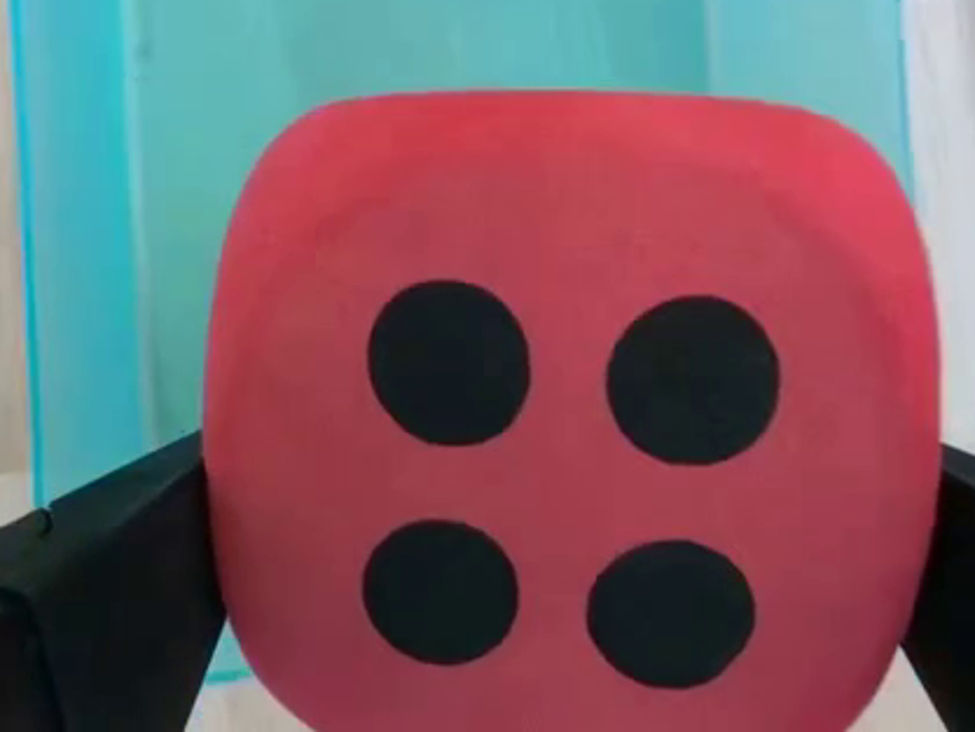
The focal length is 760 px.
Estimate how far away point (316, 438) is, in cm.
7.5
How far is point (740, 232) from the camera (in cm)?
6.9
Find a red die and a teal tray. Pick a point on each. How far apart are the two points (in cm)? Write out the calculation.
Red die: pixel (571, 370), depth ~ 7.2 cm
Teal tray: pixel (223, 8), depth ~ 20.1 cm
Difference across the image ~ 11.5 cm
Depth difference = 20.1 - 7.2 = 12.9 cm
Total distance = sqrt(difference across the image**2 + depth difference**2) = sqrt(11.5**2 + 12.9**2) = 17.3 cm
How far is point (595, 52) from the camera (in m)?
0.23
